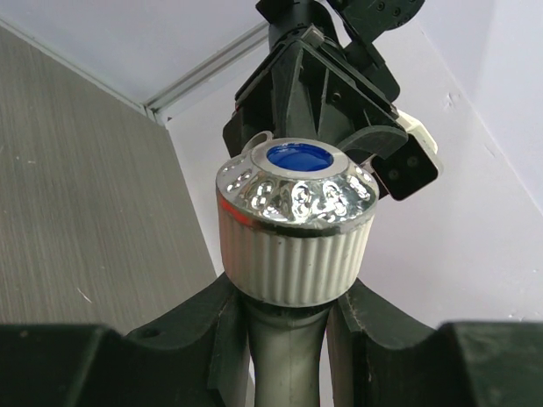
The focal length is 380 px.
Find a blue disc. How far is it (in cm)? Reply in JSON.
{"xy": [296, 157], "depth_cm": 9.3}
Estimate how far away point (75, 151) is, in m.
0.58
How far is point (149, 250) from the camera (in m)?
0.62
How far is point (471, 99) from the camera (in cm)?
69.9
